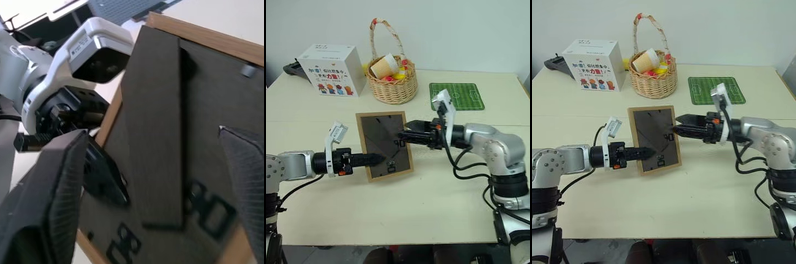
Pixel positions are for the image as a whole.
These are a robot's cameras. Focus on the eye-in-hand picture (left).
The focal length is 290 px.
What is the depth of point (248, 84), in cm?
14.8
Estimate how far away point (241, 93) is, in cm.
15.0
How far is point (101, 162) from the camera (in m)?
0.20
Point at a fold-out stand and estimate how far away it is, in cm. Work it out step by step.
Position in the image: (160, 132)
Opposite edges: (150, 28), (154, 227)
Span in the image = √((154 - 150)² + (227 - 28)²) = 199 px
Real span ≈ 12.7 cm
Depth = focal length × real span / span in the image = 290 × 12.7 / 199 = 18.5 cm
